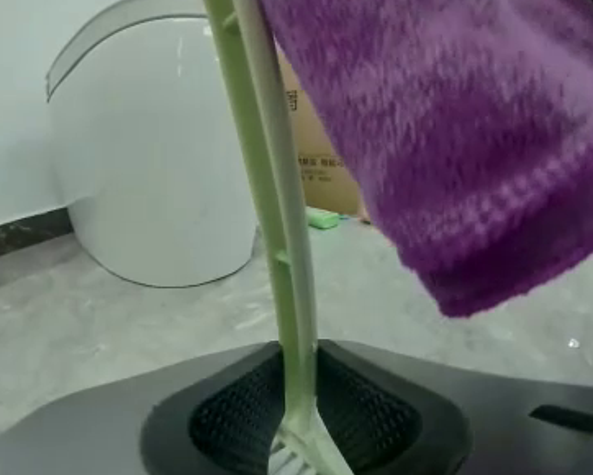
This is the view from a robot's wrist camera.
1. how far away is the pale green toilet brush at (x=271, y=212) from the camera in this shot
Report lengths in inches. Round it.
The depth is 3 in.
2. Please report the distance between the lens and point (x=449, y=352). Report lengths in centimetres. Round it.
That's 27 cm.
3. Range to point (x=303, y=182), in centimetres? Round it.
93 cm or so.
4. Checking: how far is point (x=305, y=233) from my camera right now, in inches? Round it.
3 in or so.
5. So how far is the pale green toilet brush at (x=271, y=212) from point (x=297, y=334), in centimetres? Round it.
Estimated: 5 cm.
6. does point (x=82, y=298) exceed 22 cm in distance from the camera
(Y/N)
Y.
